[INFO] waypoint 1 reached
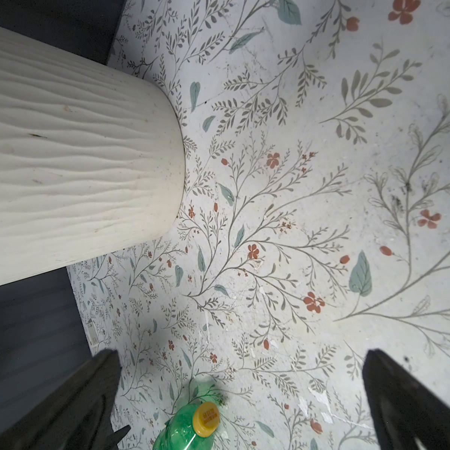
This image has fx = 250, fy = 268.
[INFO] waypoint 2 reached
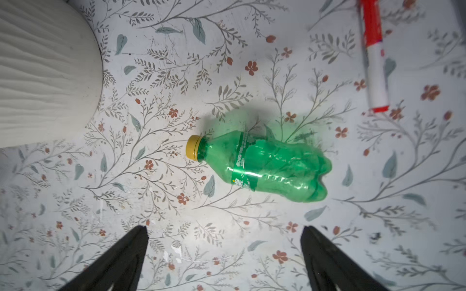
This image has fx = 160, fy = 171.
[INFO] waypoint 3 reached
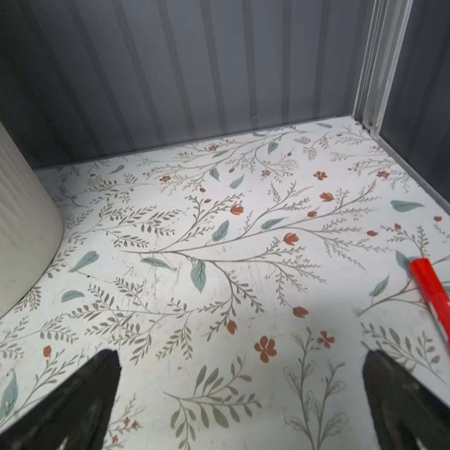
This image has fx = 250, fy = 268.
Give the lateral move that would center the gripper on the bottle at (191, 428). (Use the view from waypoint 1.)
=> left 60 millimeters
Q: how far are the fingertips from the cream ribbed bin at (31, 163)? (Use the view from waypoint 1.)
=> about 216 millimeters
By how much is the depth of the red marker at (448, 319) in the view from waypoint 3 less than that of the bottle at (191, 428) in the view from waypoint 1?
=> 134 millimeters
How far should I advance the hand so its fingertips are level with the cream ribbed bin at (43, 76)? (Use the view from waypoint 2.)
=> about 147 millimeters
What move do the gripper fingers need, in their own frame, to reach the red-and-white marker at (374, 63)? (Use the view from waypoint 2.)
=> right 164 millimeters, up 79 millimeters, forward 129 millimeters
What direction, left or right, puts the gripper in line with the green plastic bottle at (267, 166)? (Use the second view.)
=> right
